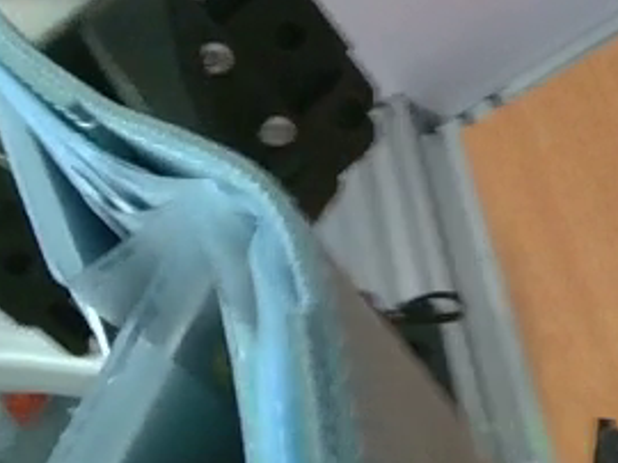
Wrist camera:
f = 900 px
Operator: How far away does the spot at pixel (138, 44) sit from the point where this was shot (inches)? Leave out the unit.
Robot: 6.9
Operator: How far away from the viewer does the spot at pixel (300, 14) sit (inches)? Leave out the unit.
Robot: 8.7
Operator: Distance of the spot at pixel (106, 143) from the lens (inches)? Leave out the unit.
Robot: 4.1
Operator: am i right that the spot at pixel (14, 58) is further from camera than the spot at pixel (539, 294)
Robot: No
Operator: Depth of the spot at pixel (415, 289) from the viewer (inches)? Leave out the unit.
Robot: 26.0
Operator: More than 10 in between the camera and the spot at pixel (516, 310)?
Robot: Yes
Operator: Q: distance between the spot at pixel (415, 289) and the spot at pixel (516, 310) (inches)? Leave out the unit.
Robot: 3.4
